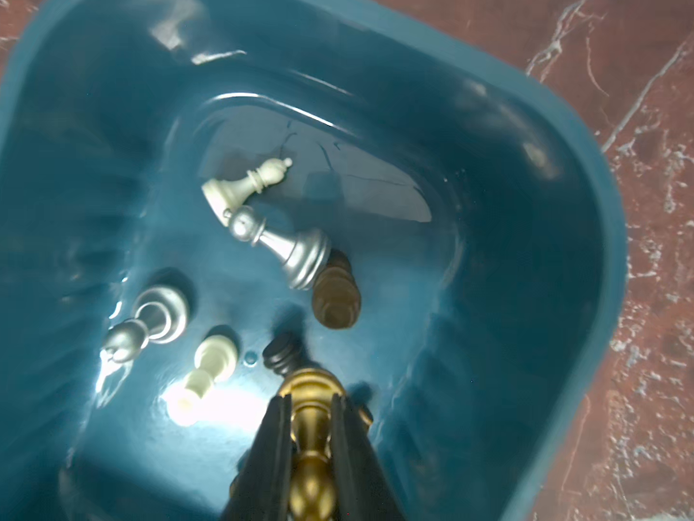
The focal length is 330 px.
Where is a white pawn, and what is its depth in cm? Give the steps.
Position in the image: (228, 194)
Edge pixels: (211, 207), (272, 158)
Size in pixels = √((272 - 211)² + (207 - 158)²) = 78 px
Actual size ≈ 3.2 cm
Distance = focal length × actual size / size in pixels = 330 × 3.2 / 78 = 13.5 cm
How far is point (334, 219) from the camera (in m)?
0.143
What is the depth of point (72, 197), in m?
0.110
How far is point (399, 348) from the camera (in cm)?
14.6
